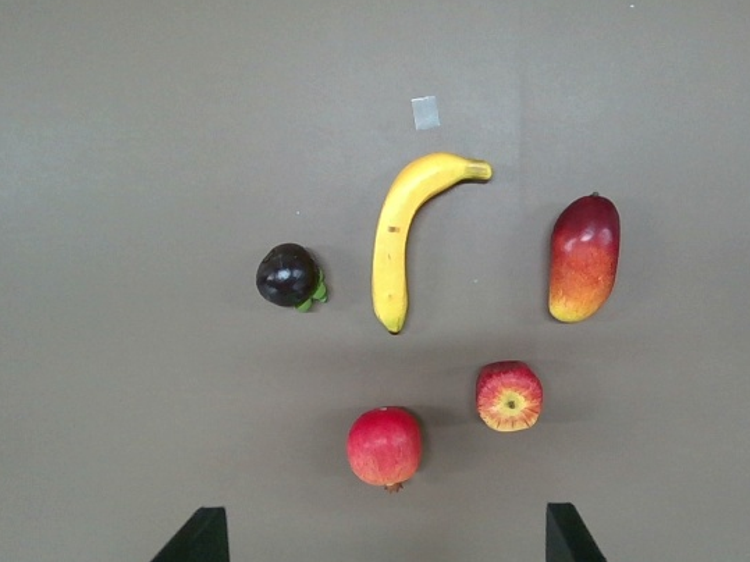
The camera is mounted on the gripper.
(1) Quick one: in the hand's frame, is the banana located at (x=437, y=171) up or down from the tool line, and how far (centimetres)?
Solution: up by 16.4 cm
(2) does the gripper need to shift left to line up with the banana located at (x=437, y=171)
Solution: no
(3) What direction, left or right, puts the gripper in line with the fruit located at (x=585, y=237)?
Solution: right
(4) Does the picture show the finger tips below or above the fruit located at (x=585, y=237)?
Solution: below
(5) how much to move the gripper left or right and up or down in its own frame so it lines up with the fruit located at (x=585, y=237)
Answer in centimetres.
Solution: right by 15.4 cm, up by 10.2 cm
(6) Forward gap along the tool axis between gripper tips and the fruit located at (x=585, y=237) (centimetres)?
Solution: approx. 32.9 cm
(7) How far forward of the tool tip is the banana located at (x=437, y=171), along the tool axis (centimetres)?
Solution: approx. 35.5 cm
